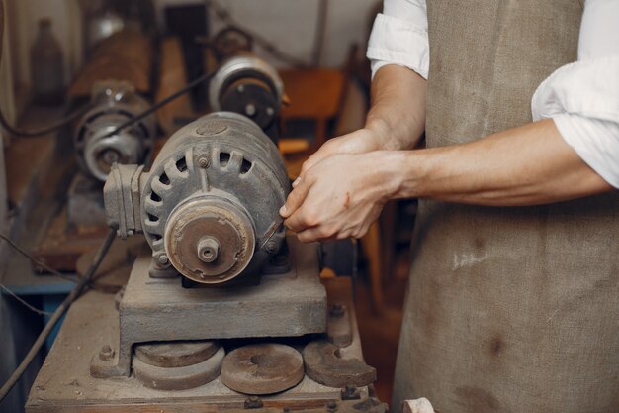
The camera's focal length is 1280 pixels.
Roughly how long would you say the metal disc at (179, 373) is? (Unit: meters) 0.12 m
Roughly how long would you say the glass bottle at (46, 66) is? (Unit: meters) 0.21 m
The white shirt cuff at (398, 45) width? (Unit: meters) 0.10 m
